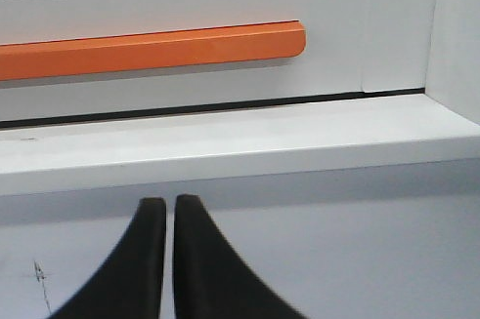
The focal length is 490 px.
fingertips to the orange bar near [283, 39], forward component along the approach axis only? Measure in cm. No need to be exact. Say it as you would aloud.
Twenty-six centimetres
Exercise: find the lateral displacement from the fingertips to the orange bar near [283, 39]. Measure in cm. No need to be exact. Say it as you would aloud.
Nine centimetres to the right
